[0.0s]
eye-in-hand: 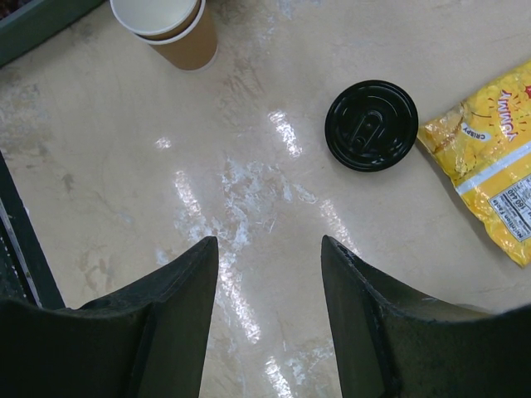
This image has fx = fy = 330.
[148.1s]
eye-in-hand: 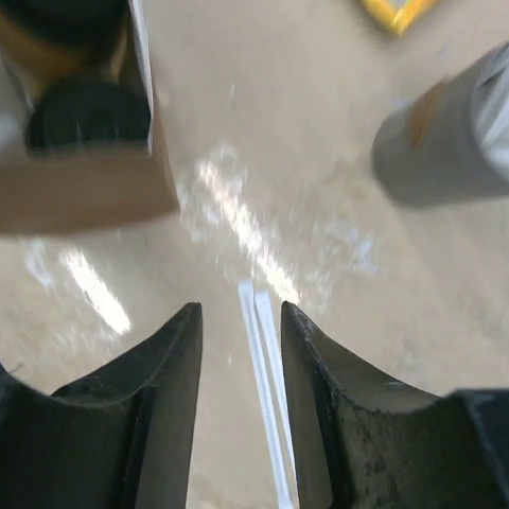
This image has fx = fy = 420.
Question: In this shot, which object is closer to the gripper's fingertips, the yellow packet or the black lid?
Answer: the black lid

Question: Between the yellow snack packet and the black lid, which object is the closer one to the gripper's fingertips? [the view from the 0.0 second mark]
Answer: the black lid

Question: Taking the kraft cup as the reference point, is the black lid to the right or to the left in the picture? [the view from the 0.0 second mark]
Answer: right

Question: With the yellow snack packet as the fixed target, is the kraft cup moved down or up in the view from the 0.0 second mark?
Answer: down

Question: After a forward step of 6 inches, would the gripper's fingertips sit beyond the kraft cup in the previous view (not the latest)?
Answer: no

